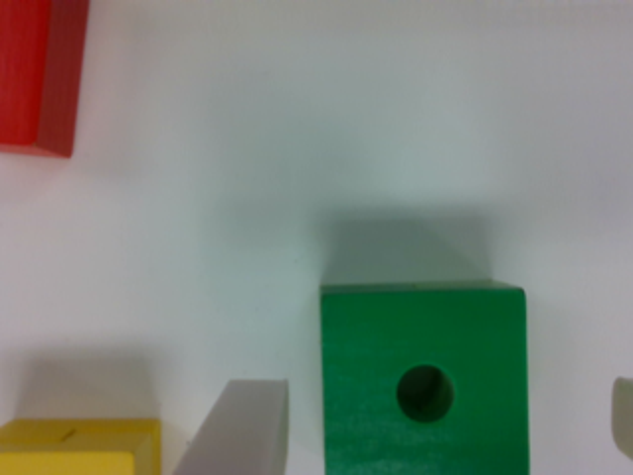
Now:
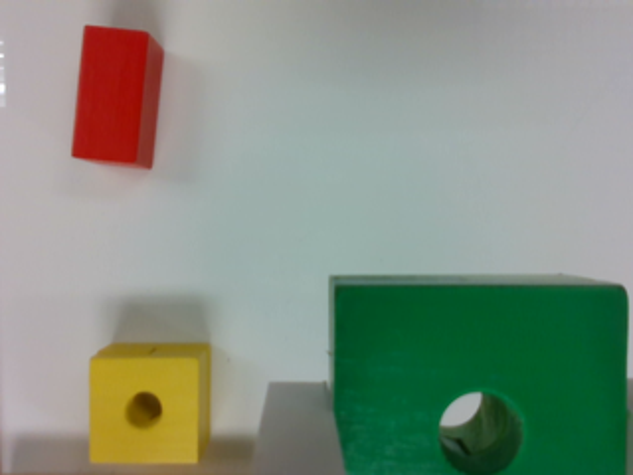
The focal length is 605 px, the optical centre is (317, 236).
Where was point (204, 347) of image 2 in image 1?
[150, 426]
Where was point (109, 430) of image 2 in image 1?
out of view
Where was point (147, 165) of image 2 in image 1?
[62, 151]
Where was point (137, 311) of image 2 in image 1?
[51, 371]
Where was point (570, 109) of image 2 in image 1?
out of view
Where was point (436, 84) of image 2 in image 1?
[494, 29]
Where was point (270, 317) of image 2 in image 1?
[250, 378]
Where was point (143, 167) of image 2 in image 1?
[56, 154]
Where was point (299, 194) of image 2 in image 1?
[292, 195]
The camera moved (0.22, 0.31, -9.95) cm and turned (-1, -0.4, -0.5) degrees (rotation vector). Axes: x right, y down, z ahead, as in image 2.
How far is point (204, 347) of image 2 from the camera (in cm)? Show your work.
Match in image 1: (150, 426)
Lens distortion: small
Corrected for the turn = (150, 426) rotated by (1, 0.4, 0.5) degrees = (154, 413)
Shift in y = 413 - 347 = 66 px
Pixels from centre = 413 - 236 = 177 px
Depth = (focal length · move down - pixels from centre · move ahead) / shift = (605 · 0.31 - 177 · (-9.95)) / 66 = (187.55 - (-1761.15)) / 66 = 1948.7 / 66 = 29.5 cm
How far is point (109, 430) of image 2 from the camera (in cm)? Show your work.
Match in image 1: out of view, so can't triangulate
Depth by eye ≈ 28.0 cm
